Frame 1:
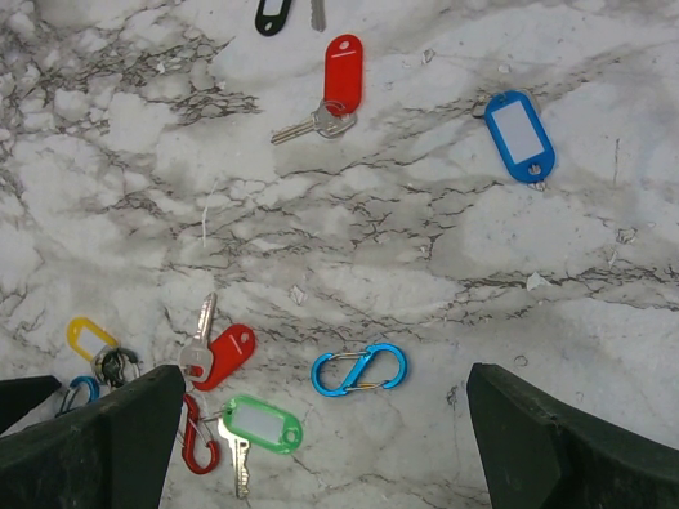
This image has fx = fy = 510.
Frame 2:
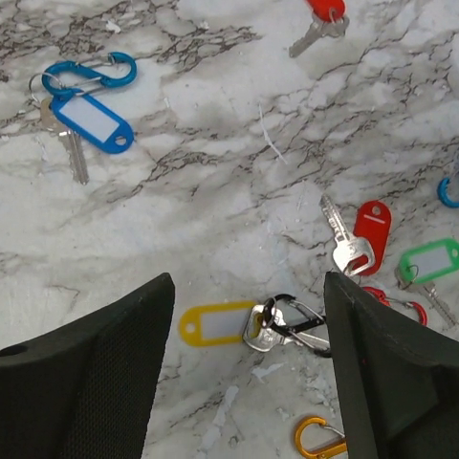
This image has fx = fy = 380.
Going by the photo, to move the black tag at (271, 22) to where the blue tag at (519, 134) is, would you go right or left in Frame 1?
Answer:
Right.
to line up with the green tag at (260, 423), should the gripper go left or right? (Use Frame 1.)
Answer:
Left.
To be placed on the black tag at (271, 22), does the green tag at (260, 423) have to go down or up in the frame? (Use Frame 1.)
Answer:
Up.
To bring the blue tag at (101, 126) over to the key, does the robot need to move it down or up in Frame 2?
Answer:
Down.
